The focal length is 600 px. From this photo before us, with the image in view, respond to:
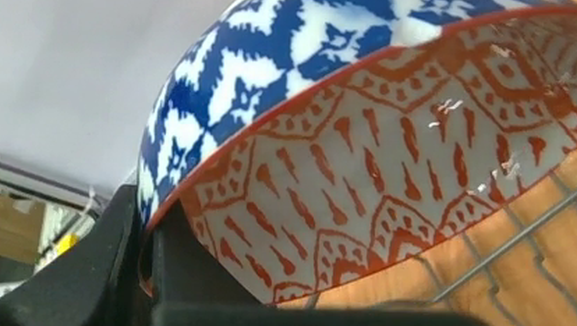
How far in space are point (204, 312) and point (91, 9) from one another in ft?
1.994

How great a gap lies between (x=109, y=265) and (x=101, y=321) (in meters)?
0.024

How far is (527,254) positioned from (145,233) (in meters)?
0.280

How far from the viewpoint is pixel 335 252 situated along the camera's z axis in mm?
196

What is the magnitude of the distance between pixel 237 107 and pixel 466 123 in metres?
0.101

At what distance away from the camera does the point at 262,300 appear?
18.3 cm

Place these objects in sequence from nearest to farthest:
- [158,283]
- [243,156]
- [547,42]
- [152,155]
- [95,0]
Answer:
[158,283], [152,155], [547,42], [243,156], [95,0]

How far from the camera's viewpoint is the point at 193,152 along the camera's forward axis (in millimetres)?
105

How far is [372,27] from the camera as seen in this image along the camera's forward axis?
10.1 cm

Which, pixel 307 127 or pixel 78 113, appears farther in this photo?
pixel 78 113

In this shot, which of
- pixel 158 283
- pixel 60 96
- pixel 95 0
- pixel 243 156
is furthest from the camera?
pixel 60 96

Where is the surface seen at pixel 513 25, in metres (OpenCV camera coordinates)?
(0.052, -0.033, 0.150)

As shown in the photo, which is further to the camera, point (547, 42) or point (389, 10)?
point (547, 42)

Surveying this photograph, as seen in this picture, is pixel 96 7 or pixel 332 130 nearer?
pixel 332 130

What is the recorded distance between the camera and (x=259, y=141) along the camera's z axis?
176 mm

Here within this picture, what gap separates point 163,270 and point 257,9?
0.174 feet

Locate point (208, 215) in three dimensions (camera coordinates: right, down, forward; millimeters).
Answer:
(-23, 15, 170)

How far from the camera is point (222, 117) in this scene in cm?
10.3

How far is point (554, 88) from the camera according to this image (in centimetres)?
16.2

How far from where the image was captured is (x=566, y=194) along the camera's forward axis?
334 mm

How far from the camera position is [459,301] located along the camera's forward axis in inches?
14.42

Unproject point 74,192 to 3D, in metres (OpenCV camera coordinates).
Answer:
(-0.294, 0.042, 0.793)

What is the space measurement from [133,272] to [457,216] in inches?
5.03
